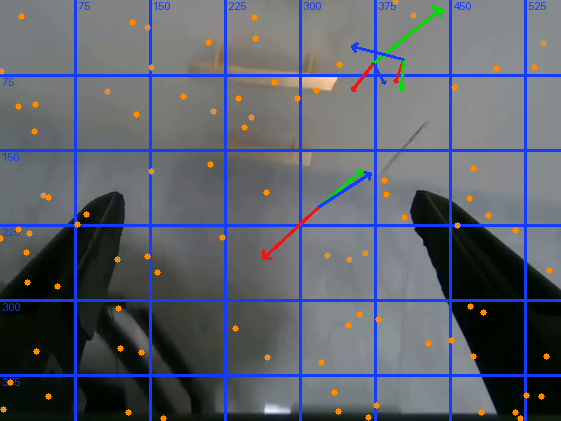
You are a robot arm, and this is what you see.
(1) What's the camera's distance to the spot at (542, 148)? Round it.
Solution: 51 cm.
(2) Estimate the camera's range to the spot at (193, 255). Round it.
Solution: 76 cm.
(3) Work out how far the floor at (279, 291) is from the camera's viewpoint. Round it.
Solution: 75 cm.
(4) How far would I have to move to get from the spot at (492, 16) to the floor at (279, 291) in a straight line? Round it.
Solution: 57 cm.
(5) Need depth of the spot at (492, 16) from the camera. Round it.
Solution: 30 cm.
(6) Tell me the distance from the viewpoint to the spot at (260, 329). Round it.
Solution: 74 cm.
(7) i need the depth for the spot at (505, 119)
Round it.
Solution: 45 cm.
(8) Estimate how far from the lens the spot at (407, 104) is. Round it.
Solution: 44 cm.
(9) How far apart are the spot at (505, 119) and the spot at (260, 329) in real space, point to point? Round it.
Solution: 53 cm.
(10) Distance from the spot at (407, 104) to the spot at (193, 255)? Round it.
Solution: 49 cm.
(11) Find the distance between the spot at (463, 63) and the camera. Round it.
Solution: 36 cm.
